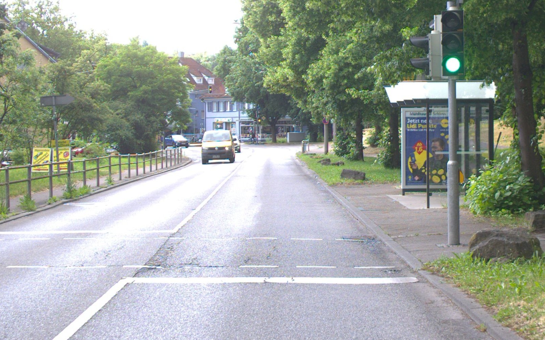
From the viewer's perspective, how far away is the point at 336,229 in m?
21.2

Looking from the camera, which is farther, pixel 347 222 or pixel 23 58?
pixel 23 58

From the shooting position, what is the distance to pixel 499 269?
1303cm

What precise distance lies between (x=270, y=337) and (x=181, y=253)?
22.9ft

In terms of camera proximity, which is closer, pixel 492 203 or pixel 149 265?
pixel 149 265

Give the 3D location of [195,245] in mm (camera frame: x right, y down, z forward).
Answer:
(-1140, 1127, 17312)

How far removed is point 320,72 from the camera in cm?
4308

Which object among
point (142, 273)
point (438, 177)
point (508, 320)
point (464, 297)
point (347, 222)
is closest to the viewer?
point (508, 320)

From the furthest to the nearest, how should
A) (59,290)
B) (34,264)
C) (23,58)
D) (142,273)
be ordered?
(23,58) → (34,264) → (142,273) → (59,290)

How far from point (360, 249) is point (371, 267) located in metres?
2.55

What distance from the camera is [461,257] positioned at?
1504cm

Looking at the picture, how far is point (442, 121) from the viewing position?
28.8 meters

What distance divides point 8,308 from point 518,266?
5.59m

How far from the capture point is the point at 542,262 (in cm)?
1299

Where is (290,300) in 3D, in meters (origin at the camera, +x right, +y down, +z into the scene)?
(0.18, 1.28, 11.41)

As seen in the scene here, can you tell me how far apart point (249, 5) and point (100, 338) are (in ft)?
167

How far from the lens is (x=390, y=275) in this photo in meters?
13.6

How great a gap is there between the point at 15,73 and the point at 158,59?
132 ft

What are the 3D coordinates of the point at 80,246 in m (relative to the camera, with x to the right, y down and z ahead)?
(-2.87, 1.14, 17.34)

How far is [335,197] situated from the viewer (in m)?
32.0

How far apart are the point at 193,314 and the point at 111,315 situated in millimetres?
734

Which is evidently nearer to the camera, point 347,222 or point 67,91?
point 347,222

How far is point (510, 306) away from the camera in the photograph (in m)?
9.98
